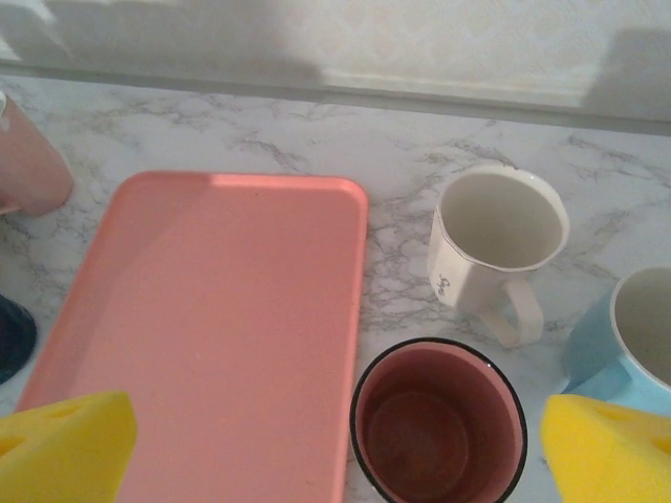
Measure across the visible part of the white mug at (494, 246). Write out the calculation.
Physical size ~ 11.1 cm
Edge pixels: (477, 315), (515, 168)
Size in pixels = sqrt((515 - 477)**2 + (315 - 168)**2) = 152 px
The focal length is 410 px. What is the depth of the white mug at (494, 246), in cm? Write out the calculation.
Distance from the camera = focal length * physical size / size in pixels = 410 * 11.1 / 152 = 29.9 cm
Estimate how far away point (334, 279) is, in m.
0.373
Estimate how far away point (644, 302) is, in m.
0.269
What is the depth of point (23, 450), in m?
0.065
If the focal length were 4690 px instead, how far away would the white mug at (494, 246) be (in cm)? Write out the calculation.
Distance from the camera = focal length * physical size / size in pixels = 4690 * 11.1 / 152 = 342.5 cm
